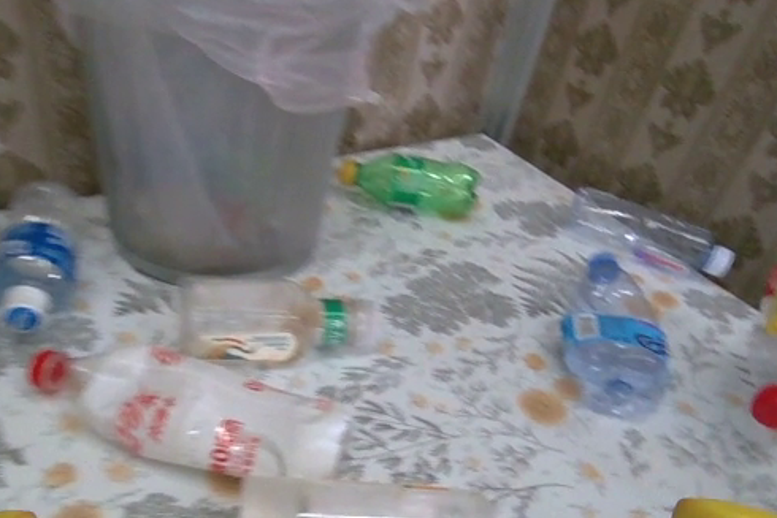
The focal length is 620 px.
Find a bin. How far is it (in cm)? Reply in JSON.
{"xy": [224, 38], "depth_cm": 40.0}
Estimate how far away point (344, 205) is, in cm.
73.0
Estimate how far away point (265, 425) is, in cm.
41.0
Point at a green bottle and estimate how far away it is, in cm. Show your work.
Pixel: (414, 182)
Endpoints: (404, 208), (412, 157)
Size in pixels = sqrt((412 - 404)**2 + (208 - 157)**2) = 52 px
True size ~ 5.9 cm
Distance from the camera = focal length * true size / size in pixels = 620 * 5.9 / 52 = 70.3 cm
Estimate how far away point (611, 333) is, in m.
0.532
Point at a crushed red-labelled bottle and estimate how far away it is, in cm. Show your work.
Pixel: (173, 407)
Endpoints: (169, 461), (200, 361)
Size in pixels = sqrt((200 - 169)**2 + (461 - 361)**2) = 105 px
True size ~ 7.2 cm
Distance from the camera = focal length * true size / size in pixels = 620 * 7.2 / 105 = 42.5 cm
